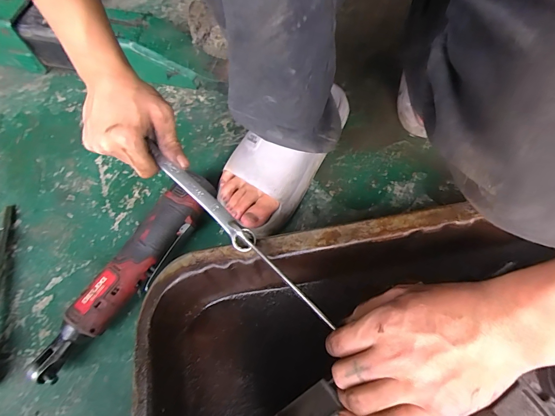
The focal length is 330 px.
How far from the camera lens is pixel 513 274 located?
20.1 centimetres

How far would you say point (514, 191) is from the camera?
0.150 m

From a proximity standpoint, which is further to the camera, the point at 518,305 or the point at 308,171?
the point at 308,171

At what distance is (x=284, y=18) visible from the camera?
0.210 meters

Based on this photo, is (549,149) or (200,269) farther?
(200,269)

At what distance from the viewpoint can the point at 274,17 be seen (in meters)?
0.206

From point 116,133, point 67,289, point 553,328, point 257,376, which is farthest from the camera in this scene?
point 67,289

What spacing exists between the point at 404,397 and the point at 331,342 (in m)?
0.053

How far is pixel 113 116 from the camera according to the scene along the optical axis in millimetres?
307

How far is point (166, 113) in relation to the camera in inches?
12.63

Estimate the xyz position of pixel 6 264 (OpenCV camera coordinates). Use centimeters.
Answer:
(-35.9, 7.5, 44.0)

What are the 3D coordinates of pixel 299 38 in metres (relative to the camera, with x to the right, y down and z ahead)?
(0.015, -0.117, 0.229)

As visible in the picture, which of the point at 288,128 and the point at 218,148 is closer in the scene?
the point at 288,128

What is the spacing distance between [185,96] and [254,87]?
0.340 m

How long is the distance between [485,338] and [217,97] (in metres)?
0.500

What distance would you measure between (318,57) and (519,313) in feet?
0.720

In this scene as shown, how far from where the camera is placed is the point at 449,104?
0.179 meters

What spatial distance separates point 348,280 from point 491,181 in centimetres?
27.3

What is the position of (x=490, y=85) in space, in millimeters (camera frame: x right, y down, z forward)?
(100, -57, 156)

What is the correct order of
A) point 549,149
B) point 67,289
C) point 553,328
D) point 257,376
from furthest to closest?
1. point 67,289
2. point 257,376
3. point 553,328
4. point 549,149

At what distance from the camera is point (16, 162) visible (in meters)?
0.519

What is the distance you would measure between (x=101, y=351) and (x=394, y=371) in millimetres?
345

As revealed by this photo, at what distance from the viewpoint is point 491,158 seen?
0.151 metres
